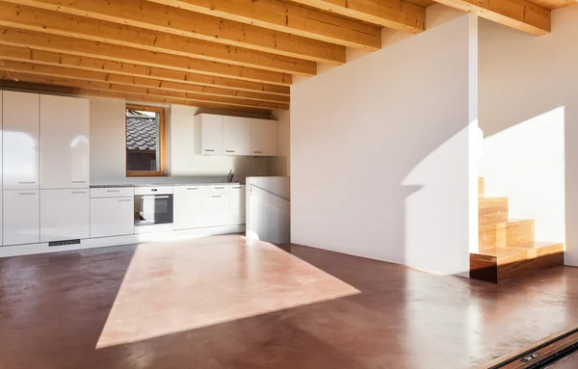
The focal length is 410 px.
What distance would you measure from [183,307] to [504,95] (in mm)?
4172

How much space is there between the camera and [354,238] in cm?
507

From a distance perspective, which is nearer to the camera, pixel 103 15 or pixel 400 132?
pixel 103 15

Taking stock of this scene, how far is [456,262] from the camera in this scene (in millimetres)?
3908

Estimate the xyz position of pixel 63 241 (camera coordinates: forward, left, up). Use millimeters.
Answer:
(5730, 3174, -799)

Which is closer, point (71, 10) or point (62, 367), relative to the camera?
point (62, 367)

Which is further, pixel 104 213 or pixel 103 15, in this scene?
pixel 104 213

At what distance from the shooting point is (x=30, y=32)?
4.32 meters

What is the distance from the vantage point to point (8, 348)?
2.35 metres

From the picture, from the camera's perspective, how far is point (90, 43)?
4594 mm

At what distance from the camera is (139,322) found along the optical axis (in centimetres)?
277

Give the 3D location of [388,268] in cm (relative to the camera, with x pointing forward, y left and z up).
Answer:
(430, -105, -88)

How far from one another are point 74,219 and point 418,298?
4.85 meters

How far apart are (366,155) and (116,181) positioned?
4260mm

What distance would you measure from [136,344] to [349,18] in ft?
12.3

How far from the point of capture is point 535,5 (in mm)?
4102

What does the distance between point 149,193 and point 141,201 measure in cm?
19

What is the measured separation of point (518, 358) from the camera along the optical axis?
209cm

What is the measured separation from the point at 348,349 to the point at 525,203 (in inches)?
133

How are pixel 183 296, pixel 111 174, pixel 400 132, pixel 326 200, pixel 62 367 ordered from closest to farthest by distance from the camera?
1. pixel 62 367
2. pixel 183 296
3. pixel 400 132
4. pixel 326 200
5. pixel 111 174

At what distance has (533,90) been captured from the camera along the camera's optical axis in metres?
4.47

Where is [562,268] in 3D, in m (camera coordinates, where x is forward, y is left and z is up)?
(4.11, -2.75, -0.84)

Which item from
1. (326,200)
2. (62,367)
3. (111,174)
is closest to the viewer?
(62,367)
